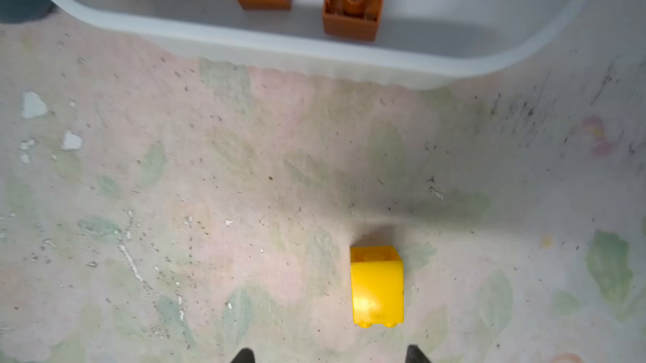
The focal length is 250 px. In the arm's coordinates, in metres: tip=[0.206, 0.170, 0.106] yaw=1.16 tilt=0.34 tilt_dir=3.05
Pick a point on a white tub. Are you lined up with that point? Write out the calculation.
White tub: at (457, 30)
Where the gripper would land: (336, 268)
Offset right in the image ≈ 0.074 m
Offset up in the image ≈ 0.147 m
Image right, in the arm's axes = (cos(yaw), sin(yaw)) = (cos(1.16), sin(1.16)) = (0.399, 0.917)
Image up, in the arm's axes = (-sin(yaw), cos(yaw)) = (-0.917, 0.399)
Move = offset right × image right + offset up × image up = 0.074 × (0.399, 0.917) + 0.147 × (-0.917, 0.399) = (-0.105, 0.127) m
Goal = tip + move = (0.206, 0.170) + (-0.105, 0.127) = (0.101, 0.297) m
Distance to move = √((-0.105)² + 0.127²) = 0.165 m
Lined up (within 0.02 m)? 0.165 ≥ 0.02, so no
